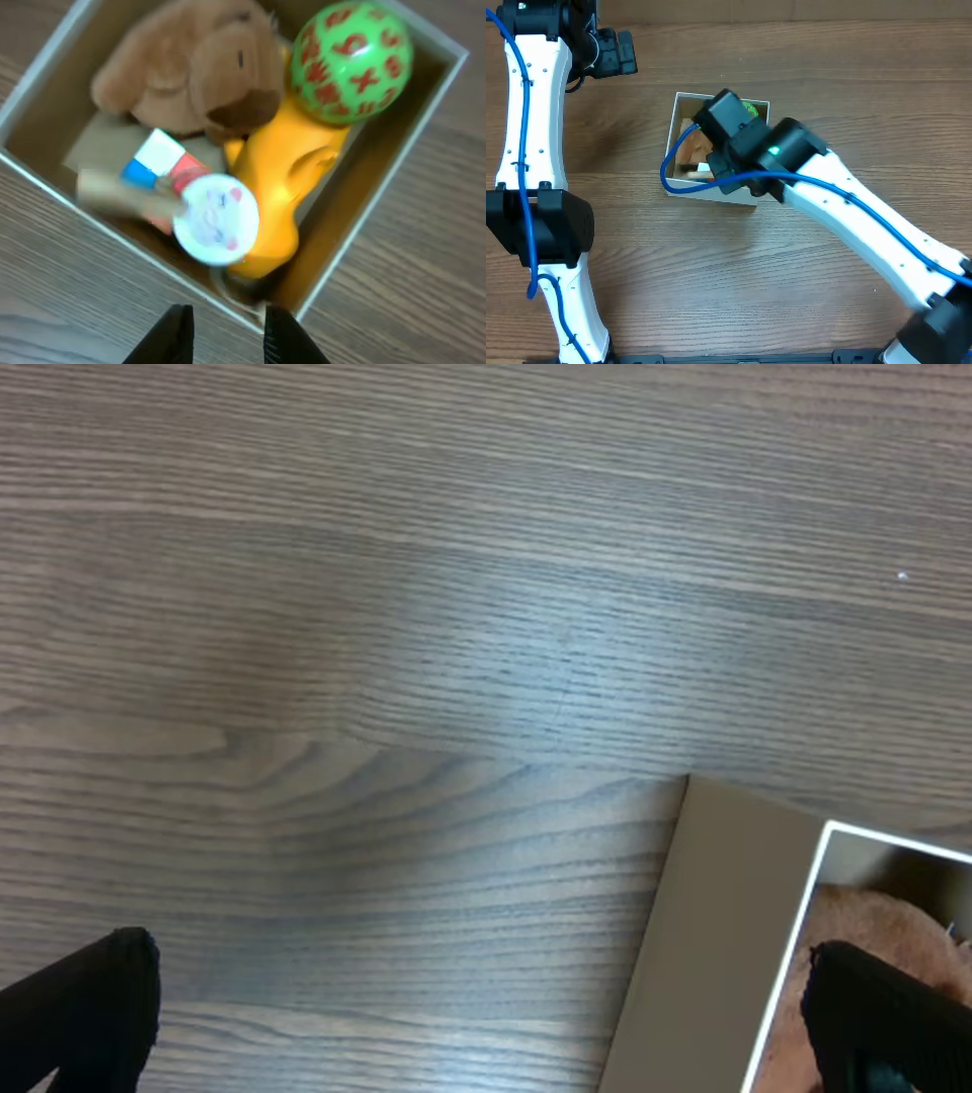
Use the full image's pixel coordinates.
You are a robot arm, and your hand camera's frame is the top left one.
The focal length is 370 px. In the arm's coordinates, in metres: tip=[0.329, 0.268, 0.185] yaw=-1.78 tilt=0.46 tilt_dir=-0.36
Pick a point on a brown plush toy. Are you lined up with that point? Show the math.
Brown plush toy: pixel (192, 66)
Going straight down, the gripper lands at: (207, 257)
Gap right in the image ~ -0.009 m
Gap up in the image ~ 0.105 m
Image right, in the arm's axes = (cos(yaw), sin(yaw)) = (cos(-1.78), sin(-1.78)) = (-0.208, -0.978)
Image up, in the arm's axes = (-sin(yaw), cos(yaw)) = (0.978, -0.208)
Move = gap right * image right + gap up * image up = -0.009 * (-0.208, -0.978) + 0.105 * (0.978, -0.208) = (0.105, -0.013) m
Target = tip + move = (0.329, 0.268) + (0.105, -0.013) = (0.434, 0.255) m
Length of the move = sqrt(0.105**2 + (-0.013)**2) = 0.106 m
Lined up (within 0.02 m)? 0.106 >= 0.02, so no
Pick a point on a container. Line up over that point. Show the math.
Container: pixel (41, 88)
Going straight down, the gripper lands at: (207, 257)
Gap right in the image ~ -0.093 m
Gap up in the image ~ 0.094 m
Image right, in the arm's axes = (cos(yaw), sin(yaw)) = (cos(-1.78), sin(-1.78)) = (-0.208, -0.978)
Image up, in the arm's axes = (-sin(yaw), cos(yaw)) = (0.978, -0.208)
Move = gap right * image right + gap up * image up = -0.093 * (-0.208, -0.978) + 0.094 * (0.978, -0.208) = (0.111, 0.071) m
Target = tip + move = (0.329, 0.268) + (0.111, 0.071) = (0.440, 0.339) m
Length of the move = sqrt(0.111**2 + 0.071**2) = 0.132 m
Lined up already (within 0.02 m)? 0.132 >= 0.02, so no
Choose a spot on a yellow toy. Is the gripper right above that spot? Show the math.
Yellow toy: pixel (283, 181)
Going straight down, the gripper lands at: (207, 257)
Gap right in the image ~ 0.047 m
Gap up in the image ~ 0.045 m
Image right, in the arm's axes = (cos(yaw), sin(yaw)) = (cos(-1.78), sin(-1.78)) = (-0.208, -0.978)
Image up, in the arm's axes = (-sin(yaw), cos(yaw)) = (0.978, -0.208)
Move = gap right * image right + gap up * image up = 0.047 * (-0.208, -0.978) + 0.045 * (0.978, -0.208) = (0.034, -0.055) m
Target = tip + move = (0.329, 0.268) + (0.034, -0.055) = (0.363, 0.213) m
Length of the move = sqrt(0.034**2 + (-0.055)**2) = 0.065 m
Lined up (within 0.02 m)? 0.065 >= 0.02, so no
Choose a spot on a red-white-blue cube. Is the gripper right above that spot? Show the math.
Red-white-blue cube: pixel (159, 163)
Going straight down, the gripper lands at: (207, 257)
Gap right in the image ~ -0.031 m
Gap up in the image ~ 0.056 m
Image right, in the arm's axes = (cos(yaw), sin(yaw)) = (cos(-1.78), sin(-1.78)) = (-0.208, -0.978)
Image up, in the arm's axes = (-sin(yaw), cos(yaw)) = (0.978, -0.208)
Move = gap right * image right + gap up * image up = -0.031 * (-0.208, -0.978) + 0.056 * (0.978, -0.208) = (0.061, 0.019) m
Target = tip + move = (0.329, 0.268) + (0.061, 0.019) = (0.390, 0.287) m
Length of the move = sqrt(0.061**2 + 0.019**2) = 0.064 m
Lined up (within 0.02 m)? 0.064 >= 0.02, so no
